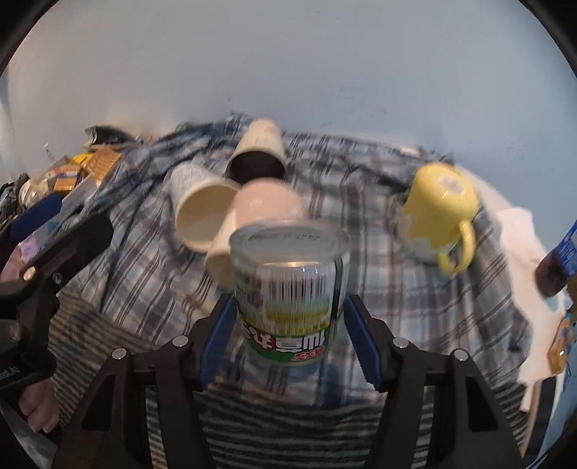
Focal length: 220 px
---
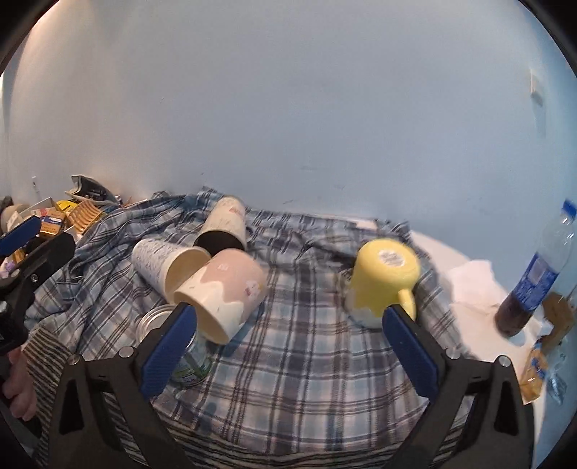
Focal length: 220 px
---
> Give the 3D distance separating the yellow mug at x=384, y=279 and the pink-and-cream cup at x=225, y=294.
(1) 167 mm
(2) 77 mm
1
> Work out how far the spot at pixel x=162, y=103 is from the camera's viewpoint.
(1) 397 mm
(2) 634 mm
1
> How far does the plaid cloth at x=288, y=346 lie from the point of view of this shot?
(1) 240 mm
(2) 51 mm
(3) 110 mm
1
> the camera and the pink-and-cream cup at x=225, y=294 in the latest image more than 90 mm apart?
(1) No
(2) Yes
2
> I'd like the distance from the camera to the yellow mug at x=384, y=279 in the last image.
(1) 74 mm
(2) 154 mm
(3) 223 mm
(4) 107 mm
3
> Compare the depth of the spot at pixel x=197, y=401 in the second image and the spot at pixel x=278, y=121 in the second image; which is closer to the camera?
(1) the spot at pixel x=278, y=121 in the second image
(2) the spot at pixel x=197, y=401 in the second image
2
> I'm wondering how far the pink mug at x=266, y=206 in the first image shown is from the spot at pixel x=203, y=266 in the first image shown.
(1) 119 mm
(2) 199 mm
1
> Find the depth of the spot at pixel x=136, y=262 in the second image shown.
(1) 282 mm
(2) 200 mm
1
